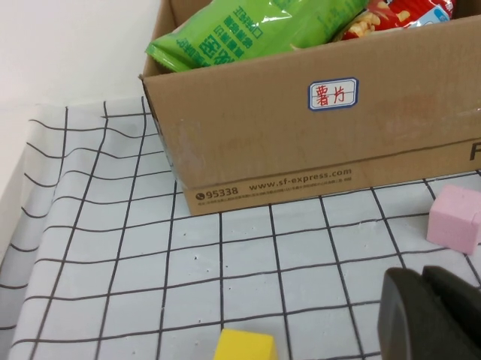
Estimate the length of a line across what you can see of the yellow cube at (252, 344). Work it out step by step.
Actual size ≈ 3.7 cm
Endpoints: (218, 344), (274, 344)
Size in pixels = 274 − 218 = 56 px
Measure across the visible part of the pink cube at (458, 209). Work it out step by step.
Actual size ≈ 4.8 cm
Endpoints: (449, 247), (464, 189)
Size in pixels = √((464 − 449)² + (247 − 189)²) = 60 px
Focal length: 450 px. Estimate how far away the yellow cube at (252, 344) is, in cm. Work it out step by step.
Distance from the camera = focal length × actual size / size in pixels = 450 × 3.7 / 56 = 29.7 cm
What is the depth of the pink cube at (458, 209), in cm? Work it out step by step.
Distance from the camera = focal length × actual size / size in pixels = 450 × 4.8 / 60 = 36.0 cm
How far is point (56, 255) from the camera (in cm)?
43.1
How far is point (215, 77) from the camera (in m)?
0.342
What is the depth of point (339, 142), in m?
0.389
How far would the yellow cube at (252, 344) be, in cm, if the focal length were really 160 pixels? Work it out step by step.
Distance from the camera = focal length × actual size / size in pixels = 160 × 3.7 / 56 = 10.6 cm
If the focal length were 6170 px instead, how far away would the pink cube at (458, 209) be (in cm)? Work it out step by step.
Distance from the camera = focal length × actual size / size in pixels = 6170 × 4.8 / 60 = 493.6 cm
